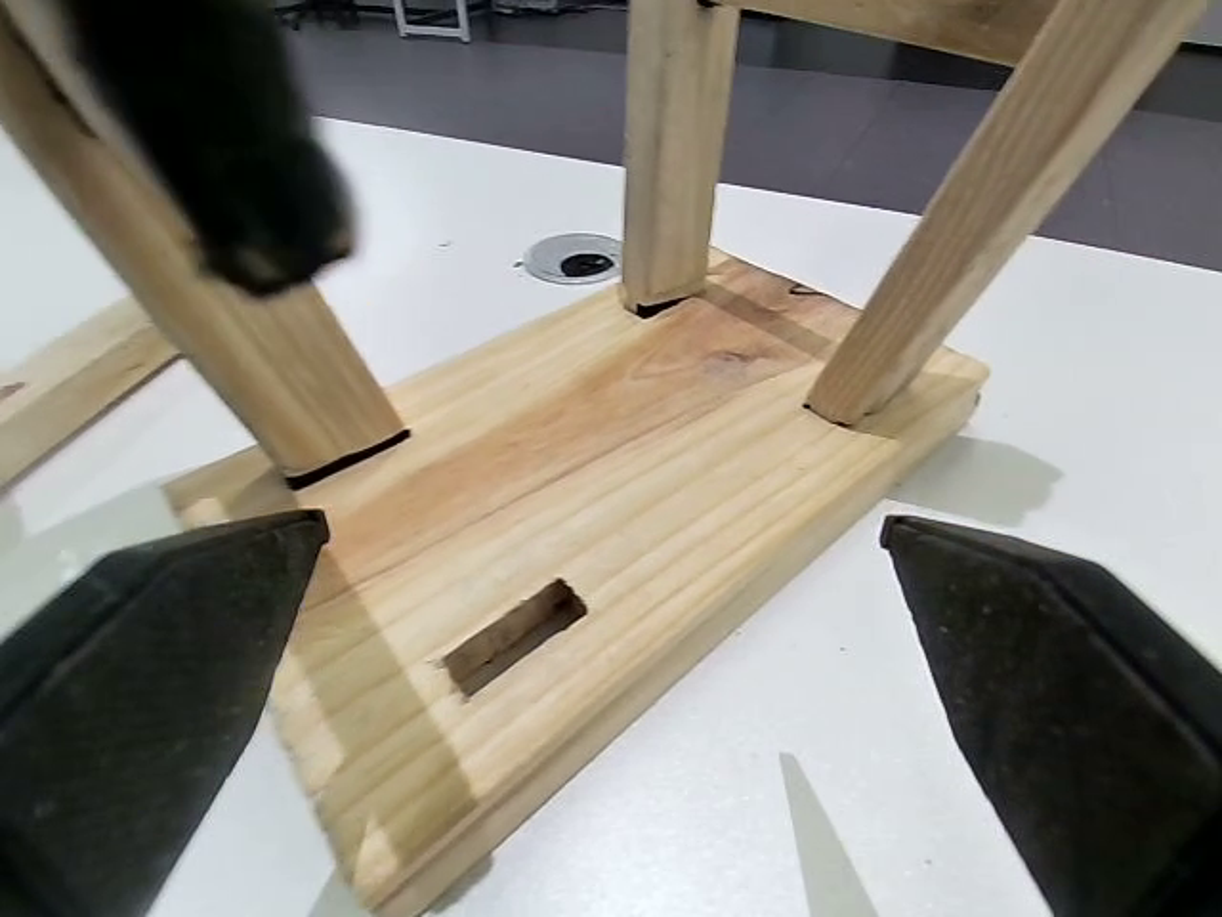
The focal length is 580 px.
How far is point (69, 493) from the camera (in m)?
0.24
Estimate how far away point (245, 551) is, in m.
0.09
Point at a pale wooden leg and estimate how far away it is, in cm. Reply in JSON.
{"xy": [1100, 48], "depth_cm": 12.8}
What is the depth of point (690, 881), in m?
0.14
